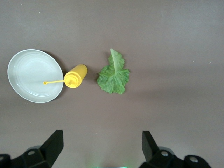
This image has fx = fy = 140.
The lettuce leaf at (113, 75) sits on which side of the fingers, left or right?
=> Right.
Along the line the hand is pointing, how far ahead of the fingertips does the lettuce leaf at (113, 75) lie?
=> ~335 millimetres.
